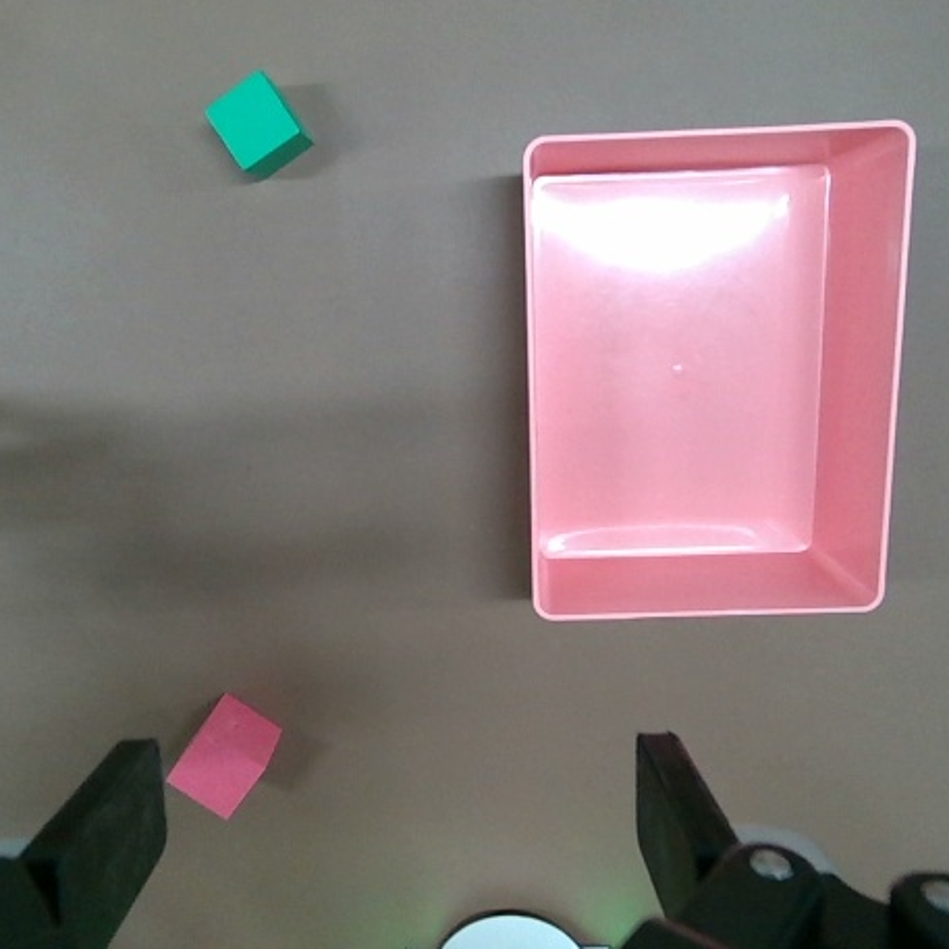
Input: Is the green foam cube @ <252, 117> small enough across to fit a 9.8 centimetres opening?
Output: yes
